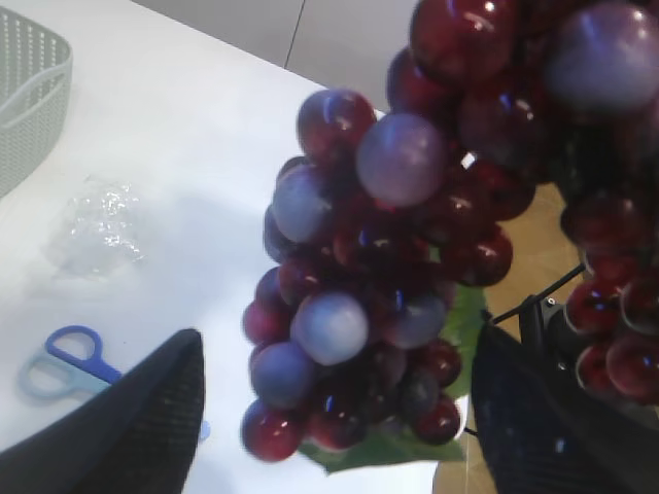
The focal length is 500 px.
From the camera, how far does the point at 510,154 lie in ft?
0.30

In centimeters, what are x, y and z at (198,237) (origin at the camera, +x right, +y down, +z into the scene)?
(-11.1, 0.6, 42.7)

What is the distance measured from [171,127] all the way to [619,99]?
482mm

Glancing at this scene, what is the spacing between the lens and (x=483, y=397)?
112mm

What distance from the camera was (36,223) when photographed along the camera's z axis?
38.7 cm

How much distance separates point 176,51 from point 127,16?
79 mm

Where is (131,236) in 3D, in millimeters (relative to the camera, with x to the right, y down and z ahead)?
(-158, 5, 406)

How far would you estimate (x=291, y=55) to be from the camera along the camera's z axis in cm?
87.5

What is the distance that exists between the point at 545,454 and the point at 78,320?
33.5 centimetres

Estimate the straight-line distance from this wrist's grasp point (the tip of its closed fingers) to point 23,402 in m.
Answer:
0.27

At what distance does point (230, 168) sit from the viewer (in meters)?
0.50

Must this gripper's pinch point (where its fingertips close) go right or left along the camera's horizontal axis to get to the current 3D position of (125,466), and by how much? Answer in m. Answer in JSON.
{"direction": "left", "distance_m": 0.034}

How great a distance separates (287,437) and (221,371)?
25.7 cm

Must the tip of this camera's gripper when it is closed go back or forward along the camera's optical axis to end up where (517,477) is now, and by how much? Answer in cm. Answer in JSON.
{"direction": "back", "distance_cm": 2.4}

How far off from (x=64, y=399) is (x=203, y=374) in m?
0.24

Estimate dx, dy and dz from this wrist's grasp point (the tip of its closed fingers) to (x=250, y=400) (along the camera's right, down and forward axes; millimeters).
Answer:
(-57, 86, 228)

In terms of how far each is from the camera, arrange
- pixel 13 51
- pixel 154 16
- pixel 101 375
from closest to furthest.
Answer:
pixel 101 375
pixel 13 51
pixel 154 16

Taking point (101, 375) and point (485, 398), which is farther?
point (101, 375)

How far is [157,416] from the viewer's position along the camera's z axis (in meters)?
0.09

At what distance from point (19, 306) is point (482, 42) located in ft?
1.17

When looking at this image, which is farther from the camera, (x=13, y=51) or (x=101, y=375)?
(x=13, y=51)

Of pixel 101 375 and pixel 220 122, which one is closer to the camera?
pixel 101 375

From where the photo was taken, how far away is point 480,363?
0.11 m

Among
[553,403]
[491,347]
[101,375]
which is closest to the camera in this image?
[553,403]

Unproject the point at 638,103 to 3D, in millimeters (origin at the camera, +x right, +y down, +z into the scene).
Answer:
(48, -20, 79)

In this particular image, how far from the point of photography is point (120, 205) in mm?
421

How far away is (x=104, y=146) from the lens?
46.1 cm
